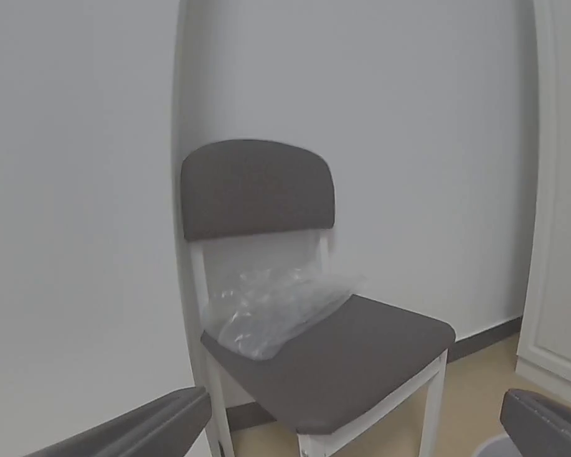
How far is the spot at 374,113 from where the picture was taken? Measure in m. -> 0.882 m
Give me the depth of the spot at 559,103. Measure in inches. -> 28.9 in
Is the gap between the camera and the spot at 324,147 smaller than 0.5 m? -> no
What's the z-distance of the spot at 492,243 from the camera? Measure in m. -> 1.097 m
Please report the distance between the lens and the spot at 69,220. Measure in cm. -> 46.1 cm
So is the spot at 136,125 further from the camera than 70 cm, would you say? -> no
